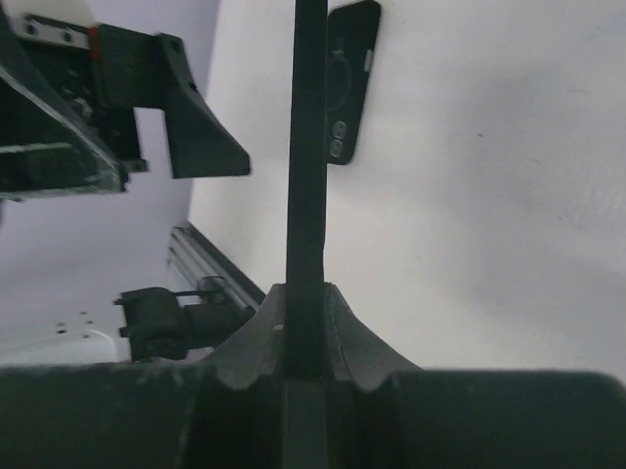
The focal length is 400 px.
Measured point to point, the surface at [509, 176] and the surface at [40, 223] are 0.72m apart.
Measured point to point, the surface at [184, 313] and the surface at [192, 237] are 0.24m apart.
The estimated distance from the surface at [2, 361] to the surface at [625, 152] is 0.56m.
The surface at [625, 152] lies at roughly 0.21m from the camera.
Of the pair the surface at [40, 223] and the surface at [2, 361], the one farther out is the surface at [40, 223].
